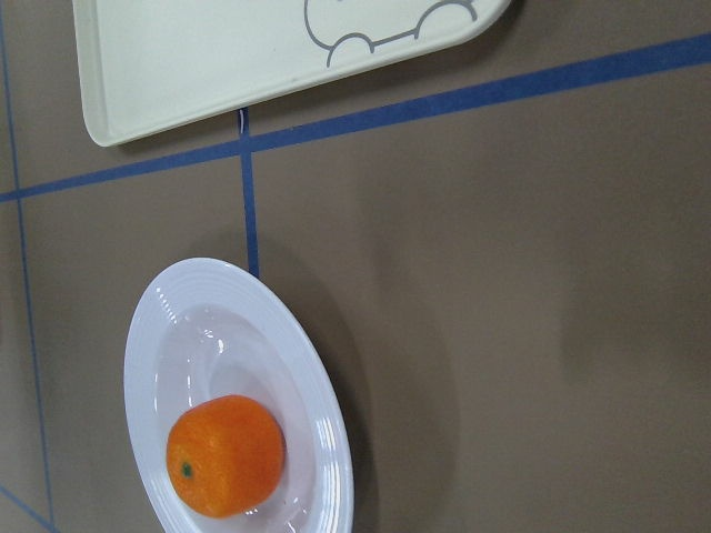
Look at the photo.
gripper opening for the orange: 69 mm
